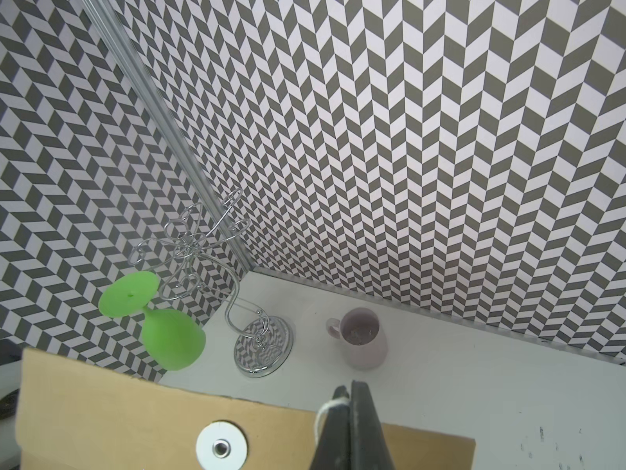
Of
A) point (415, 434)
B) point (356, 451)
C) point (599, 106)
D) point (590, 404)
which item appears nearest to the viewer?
point (356, 451)

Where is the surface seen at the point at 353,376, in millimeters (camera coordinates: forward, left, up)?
(551, -89, -285)

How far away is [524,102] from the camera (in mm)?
307

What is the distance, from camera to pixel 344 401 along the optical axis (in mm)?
79

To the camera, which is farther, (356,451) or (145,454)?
(145,454)

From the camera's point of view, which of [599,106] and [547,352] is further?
[547,352]

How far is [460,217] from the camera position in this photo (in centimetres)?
43.5

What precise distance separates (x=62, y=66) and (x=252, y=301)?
0.592 metres

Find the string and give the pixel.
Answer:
(324, 410)

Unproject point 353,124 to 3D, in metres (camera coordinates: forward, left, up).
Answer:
(0.437, -0.071, 0.170)

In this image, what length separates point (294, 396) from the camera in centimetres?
54.9

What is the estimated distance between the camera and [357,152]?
462mm

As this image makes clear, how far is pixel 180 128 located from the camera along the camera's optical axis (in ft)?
2.179

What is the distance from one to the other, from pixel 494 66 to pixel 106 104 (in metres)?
0.687

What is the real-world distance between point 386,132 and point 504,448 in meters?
0.524

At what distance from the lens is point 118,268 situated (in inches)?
24.63

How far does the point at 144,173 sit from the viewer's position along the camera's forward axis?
2.119 feet

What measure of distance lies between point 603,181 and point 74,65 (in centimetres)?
85.9
